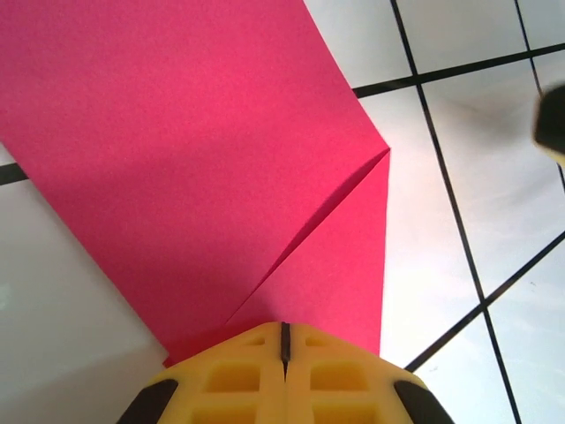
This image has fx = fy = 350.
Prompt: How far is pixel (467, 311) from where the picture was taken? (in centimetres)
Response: 15 cm

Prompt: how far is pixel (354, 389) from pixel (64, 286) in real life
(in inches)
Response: 3 in

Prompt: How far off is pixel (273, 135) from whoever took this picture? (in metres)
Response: 0.11 m

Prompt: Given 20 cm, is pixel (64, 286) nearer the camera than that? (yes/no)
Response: Yes

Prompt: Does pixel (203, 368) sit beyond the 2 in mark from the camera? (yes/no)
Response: Yes

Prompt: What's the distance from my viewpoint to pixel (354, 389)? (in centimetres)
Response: 7 cm

